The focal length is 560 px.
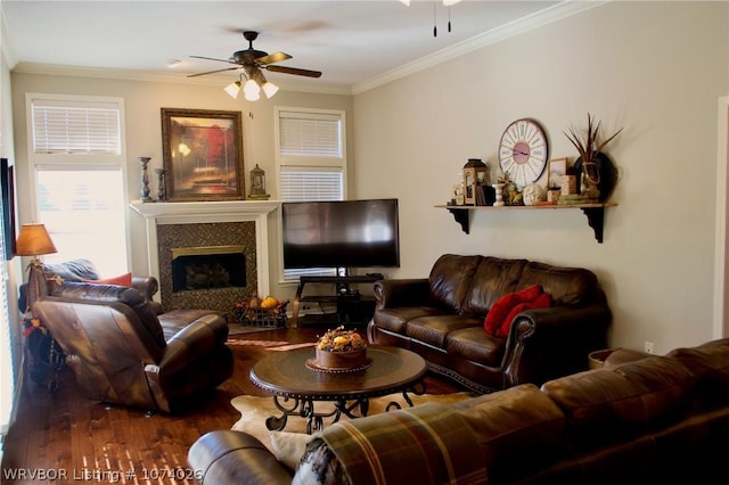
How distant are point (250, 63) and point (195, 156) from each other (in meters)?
2.21

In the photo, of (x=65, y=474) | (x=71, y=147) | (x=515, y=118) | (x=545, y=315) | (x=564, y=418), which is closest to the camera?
(x=564, y=418)

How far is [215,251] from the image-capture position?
22.1 feet

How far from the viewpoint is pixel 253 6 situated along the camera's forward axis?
415 cm

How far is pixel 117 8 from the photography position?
4.14 metres

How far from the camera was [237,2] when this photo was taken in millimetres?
4070

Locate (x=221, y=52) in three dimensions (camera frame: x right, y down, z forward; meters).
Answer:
(-1.42, -1.88, 5.51)

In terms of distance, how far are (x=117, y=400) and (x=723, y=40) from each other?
4623mm

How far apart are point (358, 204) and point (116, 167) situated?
2749mm

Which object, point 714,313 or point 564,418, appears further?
point 714,313

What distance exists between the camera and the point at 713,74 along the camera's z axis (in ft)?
11.2

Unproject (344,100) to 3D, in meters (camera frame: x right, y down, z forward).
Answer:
(-0.26, -1.88, 7.37)

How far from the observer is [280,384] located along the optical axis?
3.12m

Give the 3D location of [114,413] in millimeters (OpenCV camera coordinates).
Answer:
(-1782, 1222, 3963)

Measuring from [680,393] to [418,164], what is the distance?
476cm

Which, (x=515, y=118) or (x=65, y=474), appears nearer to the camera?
(x=65, y=474)

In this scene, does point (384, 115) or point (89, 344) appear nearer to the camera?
point (89, 344)

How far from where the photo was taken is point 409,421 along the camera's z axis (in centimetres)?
131

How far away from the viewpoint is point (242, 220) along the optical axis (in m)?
6.84

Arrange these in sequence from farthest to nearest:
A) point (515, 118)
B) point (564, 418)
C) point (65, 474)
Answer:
1. point (515, 118)
2. point (65, 474)
3. point (564, 418)

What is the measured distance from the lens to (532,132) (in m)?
4.73

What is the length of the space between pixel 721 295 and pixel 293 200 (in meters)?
4.91

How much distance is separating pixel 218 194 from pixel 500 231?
135 inches
